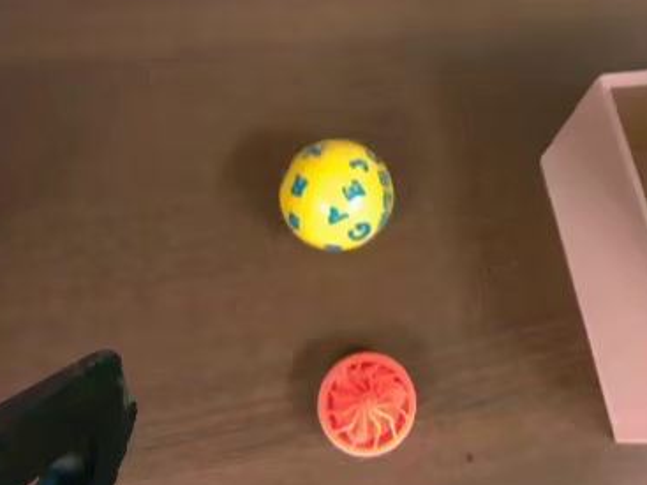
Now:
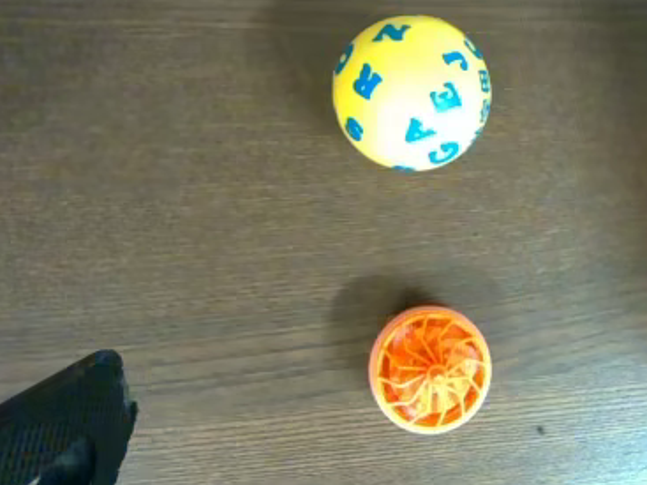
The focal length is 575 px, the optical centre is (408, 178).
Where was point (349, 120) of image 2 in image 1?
[291, 215]
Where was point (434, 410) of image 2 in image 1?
[370, 434]
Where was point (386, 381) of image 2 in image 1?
[331, 413]
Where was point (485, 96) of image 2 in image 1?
[386, 188]
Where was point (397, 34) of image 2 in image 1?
[318, 151]
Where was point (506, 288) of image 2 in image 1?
[428, 340]
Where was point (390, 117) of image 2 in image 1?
[317, 208]
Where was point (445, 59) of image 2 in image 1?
[351, 164]
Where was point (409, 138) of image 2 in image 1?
[331, 222]
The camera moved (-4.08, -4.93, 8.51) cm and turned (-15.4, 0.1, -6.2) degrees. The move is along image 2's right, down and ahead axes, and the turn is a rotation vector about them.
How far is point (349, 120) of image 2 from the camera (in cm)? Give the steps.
Same point in image 1: (291, 215)
Lens distortion: small
Without the rotation = (291, 215) rotated by (15.4, -0.1, 6.2) degrees = (292, 46)
Disparity in y = 46 - 120 = -74 px
Pixels from centre = 46 - 178 = -132 px
Depth = (focal length · move down - pixels from centre · move ahead) / disparity = (575 · (-4.93) - (-132) · 8.51) / (-74) = (-2834.75 - (-1123.32)) / (-74) = -1711.43 / (-74) = 23.1 cm
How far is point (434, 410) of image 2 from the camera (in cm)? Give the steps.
Same point in image 1: (370, 434)
Lens distortion: small
Without the rotation = (370, 434) rotated by (15.4, -0.1, 6.2) degrees = (354, 260)
Disparity in y = 260 - 410 = -150 px
Pixels from centre = 260 - 178 = 82 px
Depth = (focal length · move down - pixels from centre · move ahead) / disparity = (575 · (-4.93) - 82 · 8.51) / (-150) = (-2834.75 - 697.82) / (-150) = -3532.57 / (-150) = 23.6 cm
